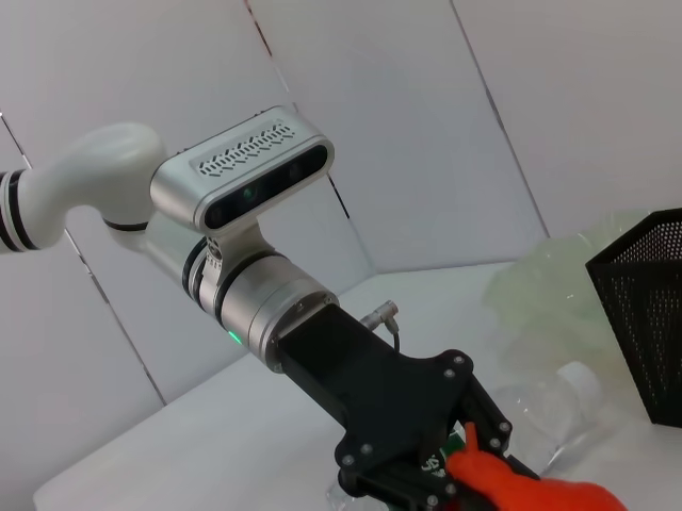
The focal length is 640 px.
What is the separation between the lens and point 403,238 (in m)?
1.025

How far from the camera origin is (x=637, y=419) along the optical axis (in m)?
0.403

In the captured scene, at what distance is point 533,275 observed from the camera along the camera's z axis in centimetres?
61.4

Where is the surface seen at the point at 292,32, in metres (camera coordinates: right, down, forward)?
(-0.085, -0.343, 0.989)

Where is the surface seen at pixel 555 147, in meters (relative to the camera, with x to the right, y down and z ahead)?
(0.227, -0.120, 0.709)

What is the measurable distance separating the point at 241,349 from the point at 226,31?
503 millimetres

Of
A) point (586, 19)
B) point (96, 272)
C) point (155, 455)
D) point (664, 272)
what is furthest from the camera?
point (96, 272)

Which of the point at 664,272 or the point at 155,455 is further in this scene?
the point at 155,455

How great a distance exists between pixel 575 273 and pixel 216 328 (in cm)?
58.7

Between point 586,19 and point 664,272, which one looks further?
point 586,19

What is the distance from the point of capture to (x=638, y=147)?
630 mm

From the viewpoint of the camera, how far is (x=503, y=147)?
0.769 meters

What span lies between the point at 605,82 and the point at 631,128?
0.051m

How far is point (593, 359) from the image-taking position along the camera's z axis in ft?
1.647

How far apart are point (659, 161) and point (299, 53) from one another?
0.575 metres

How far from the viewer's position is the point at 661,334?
0.355 metres

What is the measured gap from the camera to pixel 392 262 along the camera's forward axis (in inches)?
42.54

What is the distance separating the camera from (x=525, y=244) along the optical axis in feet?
2.673

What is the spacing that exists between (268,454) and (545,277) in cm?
31.2

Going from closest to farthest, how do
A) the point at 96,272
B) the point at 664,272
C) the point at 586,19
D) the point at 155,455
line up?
the point at 664,272 < the point at 586,19 < the point at 155,455 < the point at 96,272

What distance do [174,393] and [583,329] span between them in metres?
0.647

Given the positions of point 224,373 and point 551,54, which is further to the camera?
point 224,373

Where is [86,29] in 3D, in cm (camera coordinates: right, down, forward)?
(-36.9, -32.2, 92.0)
